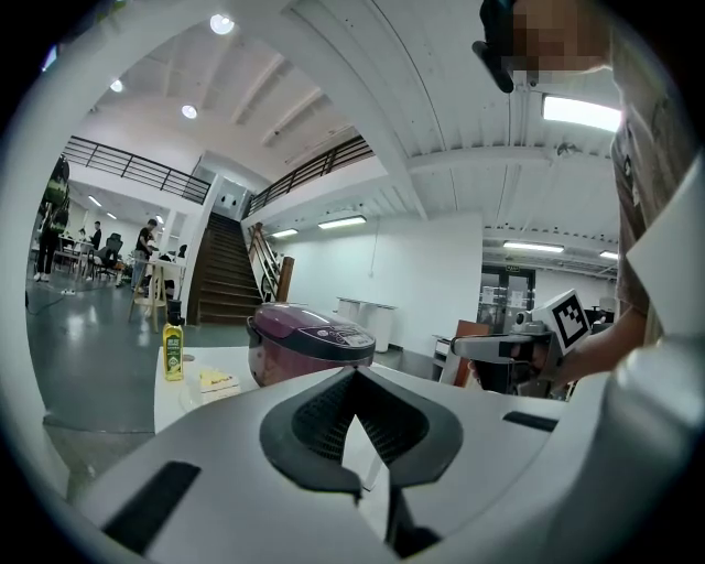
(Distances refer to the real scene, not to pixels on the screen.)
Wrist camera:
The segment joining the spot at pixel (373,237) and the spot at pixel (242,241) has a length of 3.84 m.
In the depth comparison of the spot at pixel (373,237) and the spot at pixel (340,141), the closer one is the spot at pixel (373,237).
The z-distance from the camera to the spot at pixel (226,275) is 2.96 m.
